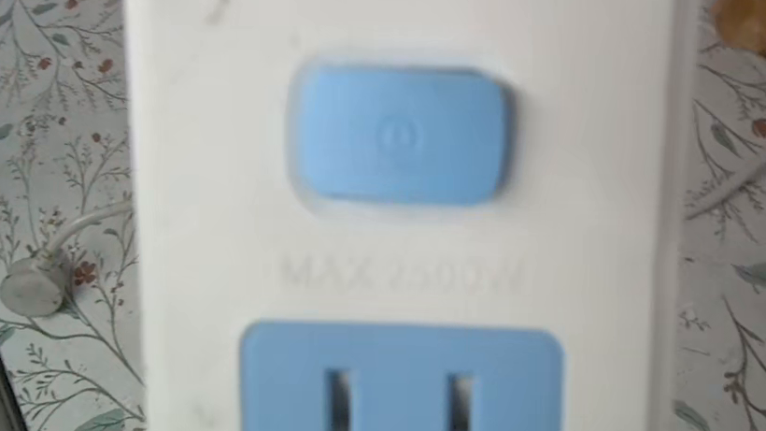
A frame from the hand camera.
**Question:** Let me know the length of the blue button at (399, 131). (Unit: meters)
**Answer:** 0.021m

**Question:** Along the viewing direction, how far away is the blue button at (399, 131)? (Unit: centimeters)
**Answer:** 6.1cm

